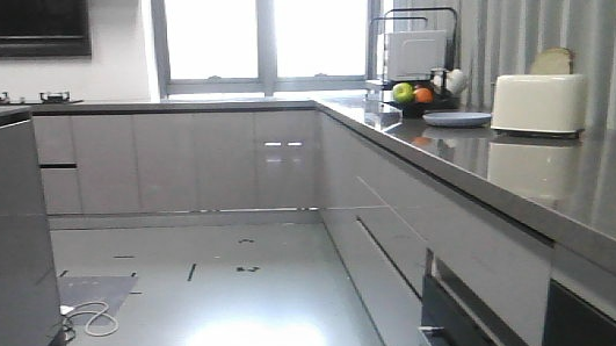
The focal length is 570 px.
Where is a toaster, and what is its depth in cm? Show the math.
Location: (544, 105)
Edge pixels: (538, 74), (538, 134)
Size in the image = 134 − 74 = 60 px
Actual size ≈ 15.1 cm
Distance = focal length × actual size ÷ size in the image = 570 × 15.1 ÷ 60 = 143.4 cm
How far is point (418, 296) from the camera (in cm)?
157.0
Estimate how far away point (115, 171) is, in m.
3.823
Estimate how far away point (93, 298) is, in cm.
272.0
